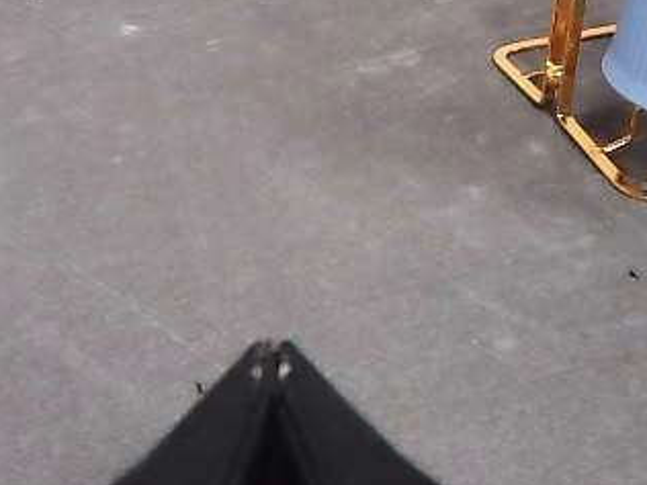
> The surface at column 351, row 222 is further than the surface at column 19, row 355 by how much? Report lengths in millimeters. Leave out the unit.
48
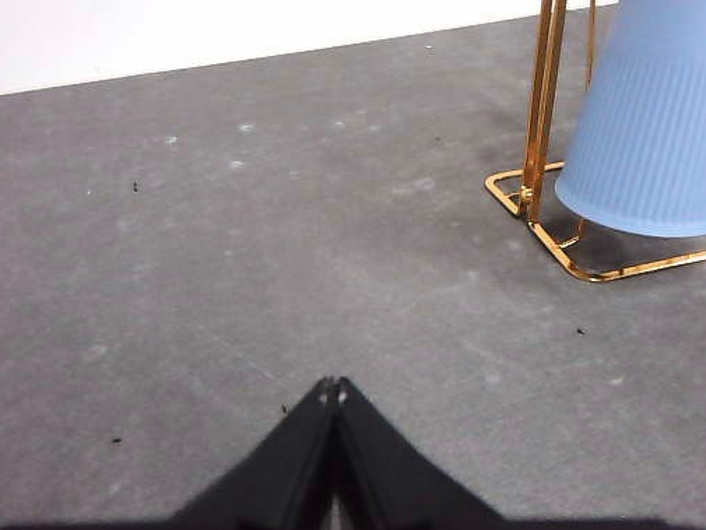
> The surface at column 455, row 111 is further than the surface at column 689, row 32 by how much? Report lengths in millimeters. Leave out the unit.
292
